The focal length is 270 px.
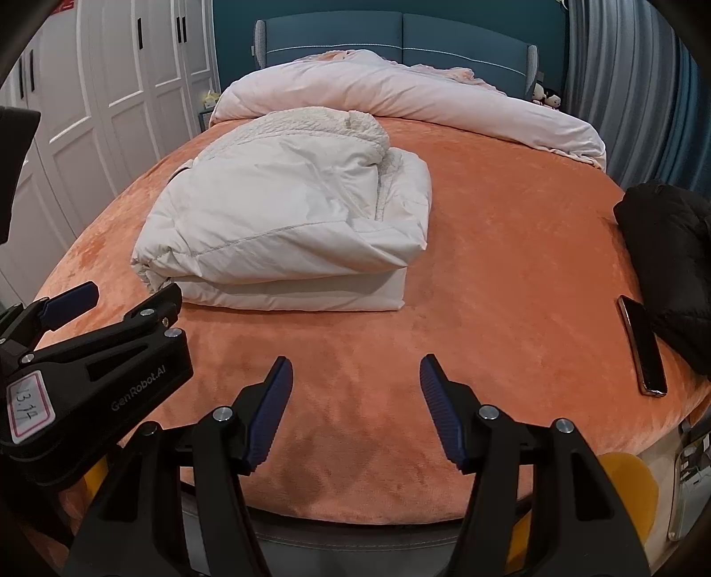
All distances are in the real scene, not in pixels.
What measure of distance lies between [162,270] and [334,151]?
0.20 m

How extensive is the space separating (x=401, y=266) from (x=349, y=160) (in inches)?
5.11

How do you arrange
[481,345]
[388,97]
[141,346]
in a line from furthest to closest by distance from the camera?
[388,97] > [481,345] > [141,346]

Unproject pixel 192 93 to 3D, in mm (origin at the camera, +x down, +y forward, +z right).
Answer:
(-1352, 1274, -1123)

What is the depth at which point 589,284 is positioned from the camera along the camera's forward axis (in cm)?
28.5

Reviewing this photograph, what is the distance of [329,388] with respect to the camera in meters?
0.21

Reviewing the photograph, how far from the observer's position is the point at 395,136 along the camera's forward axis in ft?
2.15

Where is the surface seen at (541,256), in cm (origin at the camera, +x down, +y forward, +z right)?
(-4.6, 32.4, 26.8)

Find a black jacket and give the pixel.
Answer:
(667, 258)

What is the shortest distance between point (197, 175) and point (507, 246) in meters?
0.39

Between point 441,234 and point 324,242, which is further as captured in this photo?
point 441,234

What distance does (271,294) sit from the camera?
235 mm

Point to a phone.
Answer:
(642, 346)

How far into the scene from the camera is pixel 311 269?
196 millimetres

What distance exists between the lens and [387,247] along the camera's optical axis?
181 millimetres

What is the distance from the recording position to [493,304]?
26.7cm

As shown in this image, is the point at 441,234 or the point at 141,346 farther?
the point at 441,234

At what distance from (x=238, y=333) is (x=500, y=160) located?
71.6 centimetres

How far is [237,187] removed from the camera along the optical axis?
0.19 m
